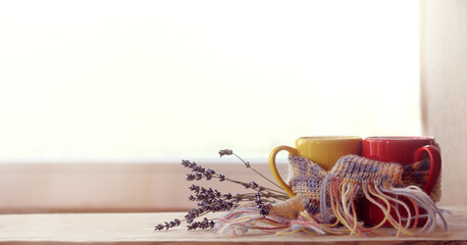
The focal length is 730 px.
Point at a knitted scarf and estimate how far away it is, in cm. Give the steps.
Position in the image: (343, 200)
Endpoints: (218, 221), (438, 188)
Size in the image = √((438 − 218)² + (221 − 188)²) = 222 px
Physical size ≈ 25.3 cm
Distance from the camera = focal length × physical size ÷ size in the image = 730 × 25.3 ÷ 222 = 83.2 cm
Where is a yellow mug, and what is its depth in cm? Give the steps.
Position in the image: (317, 152)
Endpoints: (269, 166), (361, 139)
Size in the image = √((361 − 269)² + (166 − 139)²) = 96 px
Physical size ≈ 11.3 cm
Distance from the camera = focal length × physical size ÷ size in the image = 730 × 11.3 ÷ 96 = 85.9 cm
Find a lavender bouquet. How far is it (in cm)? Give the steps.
Position in the image: (222, 199)
Endpoints: (155, 227), (277, 185)
Size in the image = √((277 − 155)² + (227 − 185)²) = 129 px
Physical size ≈ 15.7 cm
Distance from the camera = focal length × physical size ÷ size in the image = 730 × 15.7 ÷ 129 = 88.8 cm
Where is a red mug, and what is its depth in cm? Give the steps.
Position in the image: (404, 158)
Endpoints: (369, 225), (416, 137)
Size in the image = √((416 − 369)² + (225 − 137)²) = 100 px
Physical size ≈ 11.4 cm
Distance from the camera = focal length × physical size ÷ size in the image = 730 × 11.4 ÷ 100 = 83.2 cm
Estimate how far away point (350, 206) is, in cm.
83.7
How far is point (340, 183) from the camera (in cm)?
82.9
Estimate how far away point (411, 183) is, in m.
0.831
